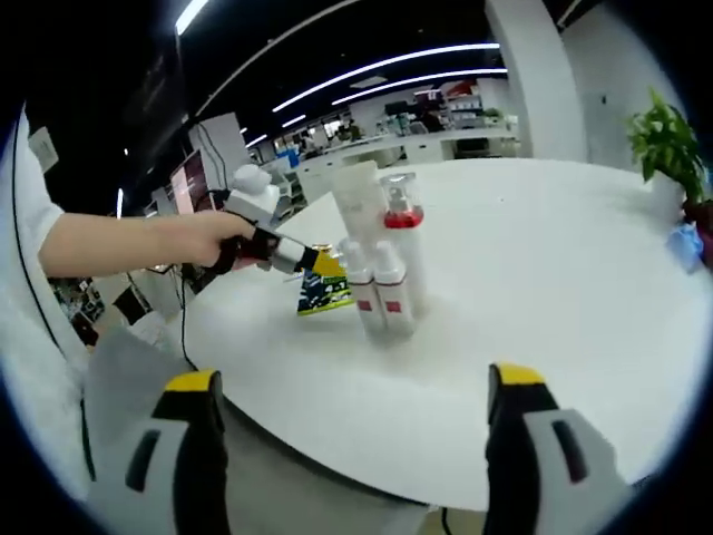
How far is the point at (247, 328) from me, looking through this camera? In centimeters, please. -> 35.7 centimeters
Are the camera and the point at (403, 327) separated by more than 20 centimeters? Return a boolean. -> true
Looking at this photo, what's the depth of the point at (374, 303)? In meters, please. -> 0.241 meters
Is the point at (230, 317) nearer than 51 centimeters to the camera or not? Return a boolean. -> true
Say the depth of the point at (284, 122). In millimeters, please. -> 4605 millimeters
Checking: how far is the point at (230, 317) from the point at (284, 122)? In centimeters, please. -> 566.2 centimeters
